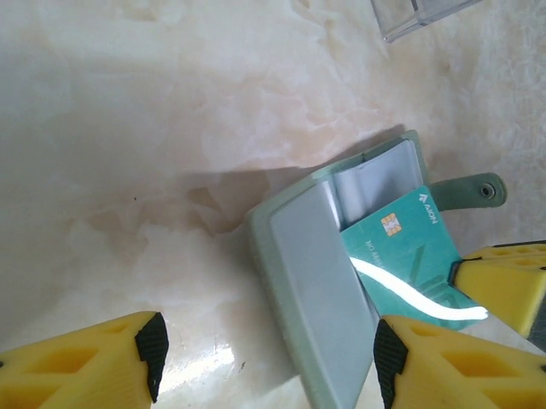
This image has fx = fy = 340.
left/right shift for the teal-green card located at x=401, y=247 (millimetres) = right 70
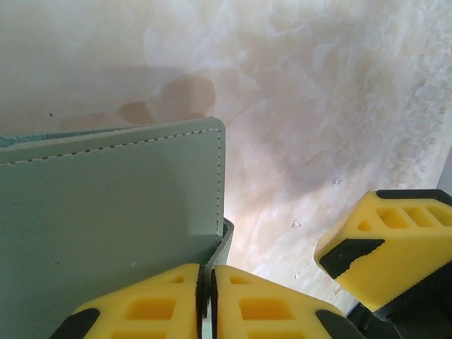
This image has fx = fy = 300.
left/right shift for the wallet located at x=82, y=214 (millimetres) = left 31
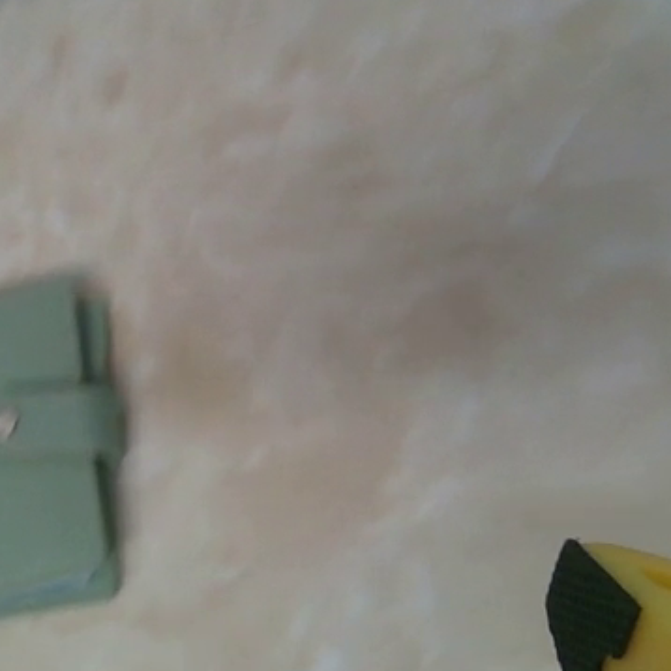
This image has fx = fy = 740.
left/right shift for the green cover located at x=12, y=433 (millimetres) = left 85
